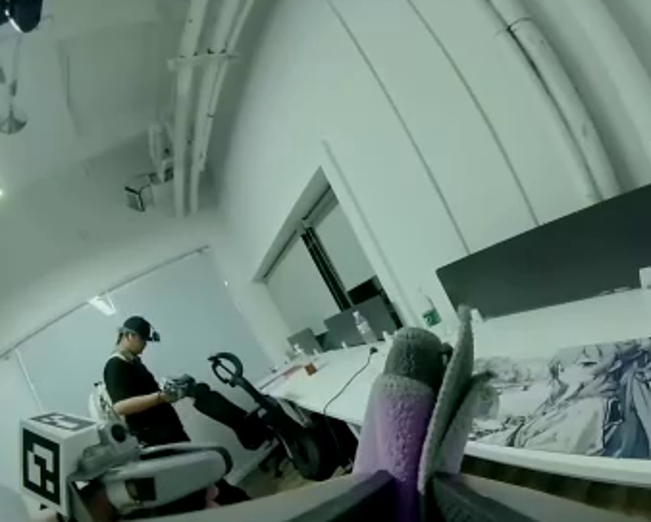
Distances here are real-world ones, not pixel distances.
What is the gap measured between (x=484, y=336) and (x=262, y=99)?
199.2cm

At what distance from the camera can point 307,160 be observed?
5.789 feet

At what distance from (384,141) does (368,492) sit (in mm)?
1328

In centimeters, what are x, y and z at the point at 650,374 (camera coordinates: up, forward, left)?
(-14.7, 23.4, -47.3)

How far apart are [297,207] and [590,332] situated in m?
1.88

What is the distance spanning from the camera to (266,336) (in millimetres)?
3351

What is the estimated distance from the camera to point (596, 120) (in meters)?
0.55

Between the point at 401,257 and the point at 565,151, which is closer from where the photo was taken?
the point at 565,151

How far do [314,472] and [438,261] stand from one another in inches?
45.96

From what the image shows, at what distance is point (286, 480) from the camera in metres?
2.17

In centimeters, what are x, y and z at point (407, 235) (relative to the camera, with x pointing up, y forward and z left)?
(12.1, 129.8, -36.1)

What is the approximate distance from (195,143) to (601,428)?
2983mm

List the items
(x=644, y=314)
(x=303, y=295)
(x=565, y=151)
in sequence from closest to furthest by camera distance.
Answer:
1. (x=644, y=314)
2. (x=565, y=151)
3. (x=303, y=295)

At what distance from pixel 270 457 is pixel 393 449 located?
3.36 meters

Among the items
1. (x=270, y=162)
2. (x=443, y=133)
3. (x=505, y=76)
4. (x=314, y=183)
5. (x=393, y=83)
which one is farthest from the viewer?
(x=270, y=162)

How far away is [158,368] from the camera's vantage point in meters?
2.85

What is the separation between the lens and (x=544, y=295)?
0.71m

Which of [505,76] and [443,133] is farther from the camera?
[443,133]

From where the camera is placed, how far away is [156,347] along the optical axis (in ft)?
9.59

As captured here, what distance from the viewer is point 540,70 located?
0.60 meters

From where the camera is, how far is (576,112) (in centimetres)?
55.7

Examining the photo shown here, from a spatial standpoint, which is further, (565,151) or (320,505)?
(565,151)

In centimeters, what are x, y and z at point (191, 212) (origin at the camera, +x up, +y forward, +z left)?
(58.3, 352.7, 155.8)
